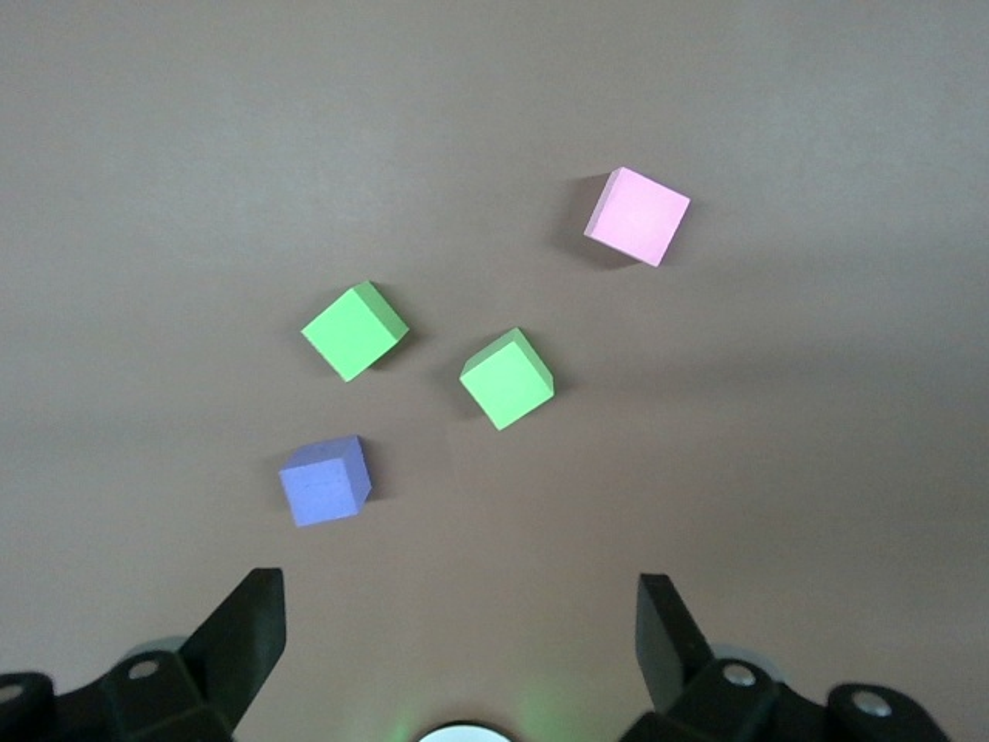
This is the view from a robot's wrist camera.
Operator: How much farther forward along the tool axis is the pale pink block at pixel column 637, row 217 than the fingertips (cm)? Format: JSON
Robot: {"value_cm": 33.9}
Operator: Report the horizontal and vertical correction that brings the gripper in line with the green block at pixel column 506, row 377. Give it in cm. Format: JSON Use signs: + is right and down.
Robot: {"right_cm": 1.6, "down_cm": -3.0}
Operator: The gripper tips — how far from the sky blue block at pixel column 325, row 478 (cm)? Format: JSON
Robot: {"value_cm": 42.0}
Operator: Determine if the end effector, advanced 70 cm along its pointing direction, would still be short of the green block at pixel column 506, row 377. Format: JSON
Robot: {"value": false}
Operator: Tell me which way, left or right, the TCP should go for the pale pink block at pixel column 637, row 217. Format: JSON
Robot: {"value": "right"}
